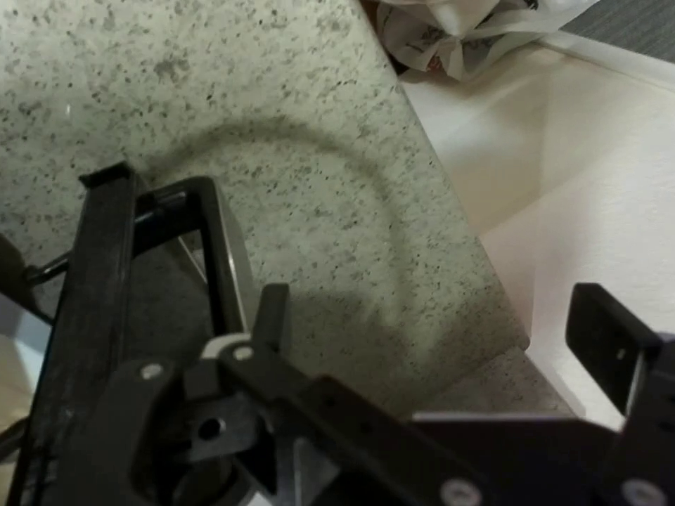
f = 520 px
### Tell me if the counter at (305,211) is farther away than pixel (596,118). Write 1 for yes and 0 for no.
0

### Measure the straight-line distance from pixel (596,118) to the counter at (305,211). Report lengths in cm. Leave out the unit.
56.1

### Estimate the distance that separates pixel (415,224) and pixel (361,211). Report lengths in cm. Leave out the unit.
4.7

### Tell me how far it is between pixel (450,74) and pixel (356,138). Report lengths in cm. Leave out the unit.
68.2

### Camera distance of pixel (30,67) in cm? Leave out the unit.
27.4

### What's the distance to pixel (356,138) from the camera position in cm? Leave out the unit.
34.9

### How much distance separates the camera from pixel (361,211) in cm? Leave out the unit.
37.7

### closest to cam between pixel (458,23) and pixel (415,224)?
pixel (415,224)

